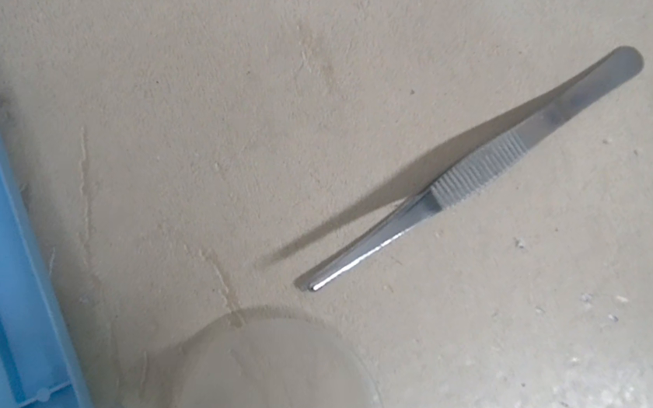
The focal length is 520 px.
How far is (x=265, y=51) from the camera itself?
18.2 centimetres

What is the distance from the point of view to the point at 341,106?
18.2 cm

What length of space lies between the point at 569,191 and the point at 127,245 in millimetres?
150

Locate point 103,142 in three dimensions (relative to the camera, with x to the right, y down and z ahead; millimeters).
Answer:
(-77, -20, 173)

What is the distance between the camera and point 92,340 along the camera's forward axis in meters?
0.16

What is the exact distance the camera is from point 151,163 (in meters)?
0.17

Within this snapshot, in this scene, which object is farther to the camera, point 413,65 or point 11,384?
point 413,65

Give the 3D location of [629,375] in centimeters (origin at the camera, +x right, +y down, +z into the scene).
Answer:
(9.7, 5.2, 17.9)

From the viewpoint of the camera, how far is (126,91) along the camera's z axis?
17.6 centimetres

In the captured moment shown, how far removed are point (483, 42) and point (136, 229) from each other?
135mm

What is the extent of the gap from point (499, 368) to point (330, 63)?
111mm

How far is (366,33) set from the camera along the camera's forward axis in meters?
0.19

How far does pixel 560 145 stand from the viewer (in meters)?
0.19

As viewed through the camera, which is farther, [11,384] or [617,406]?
[617,406]

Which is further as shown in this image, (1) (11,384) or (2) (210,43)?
(2) (210,43)

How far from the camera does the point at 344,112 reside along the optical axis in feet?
0.60

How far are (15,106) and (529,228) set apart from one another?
179 mm

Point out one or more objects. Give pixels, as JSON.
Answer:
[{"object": "shallow clear round glass dish", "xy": [277, 395]}]
